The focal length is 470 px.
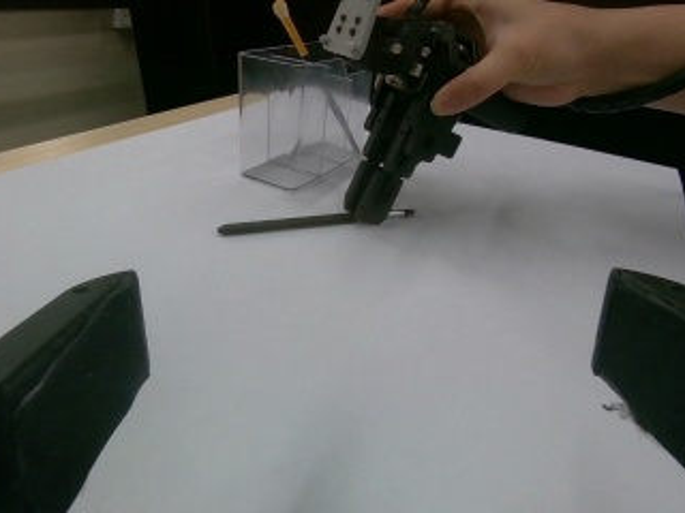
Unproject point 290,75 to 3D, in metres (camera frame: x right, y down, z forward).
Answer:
(-0.039, -0.133, 0.341)

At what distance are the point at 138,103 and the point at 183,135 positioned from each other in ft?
4.86

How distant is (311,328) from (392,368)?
0.05m

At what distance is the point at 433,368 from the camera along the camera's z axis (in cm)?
23.0

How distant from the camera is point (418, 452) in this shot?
0.19 metres

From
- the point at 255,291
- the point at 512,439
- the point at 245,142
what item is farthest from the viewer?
the point at 245,142

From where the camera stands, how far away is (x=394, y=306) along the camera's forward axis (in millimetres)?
269

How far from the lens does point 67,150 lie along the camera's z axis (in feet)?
1.53

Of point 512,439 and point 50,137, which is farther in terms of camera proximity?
point 50,137

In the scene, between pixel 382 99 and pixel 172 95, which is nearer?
pixel 382 99

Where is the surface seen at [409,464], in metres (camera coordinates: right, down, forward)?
(0.026, 0.082, 0.183)

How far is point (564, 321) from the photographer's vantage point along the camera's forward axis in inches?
10.78

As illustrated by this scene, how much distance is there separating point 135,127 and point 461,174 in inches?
15.05

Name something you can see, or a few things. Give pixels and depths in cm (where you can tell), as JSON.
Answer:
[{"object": "stick", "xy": [287, 225], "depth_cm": 33.2}, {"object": "clear plastic box", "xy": [298, 118]}]

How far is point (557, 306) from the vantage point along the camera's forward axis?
11.24 inches

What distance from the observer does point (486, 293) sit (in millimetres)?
289

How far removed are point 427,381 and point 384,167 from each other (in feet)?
0.53

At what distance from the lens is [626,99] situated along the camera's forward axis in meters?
0.32
